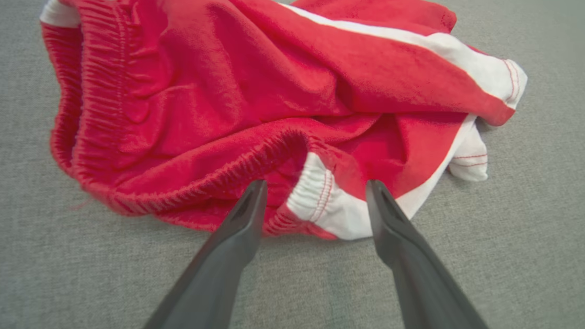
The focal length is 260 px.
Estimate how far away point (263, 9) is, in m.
0.120
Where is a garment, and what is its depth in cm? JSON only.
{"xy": [267, 88], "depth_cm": 12.4}
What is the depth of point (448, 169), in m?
0.176
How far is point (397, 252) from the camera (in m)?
0.076
